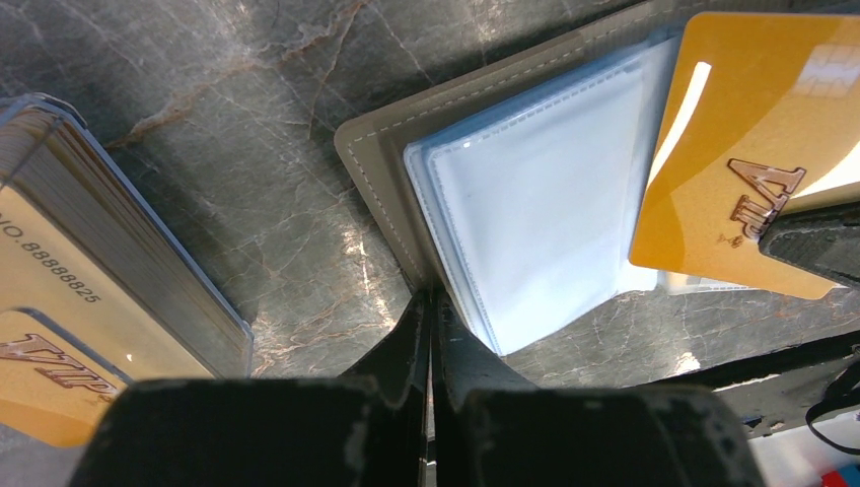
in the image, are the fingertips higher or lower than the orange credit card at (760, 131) lower
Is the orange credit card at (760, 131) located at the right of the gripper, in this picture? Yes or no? yes
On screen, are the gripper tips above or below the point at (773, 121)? below
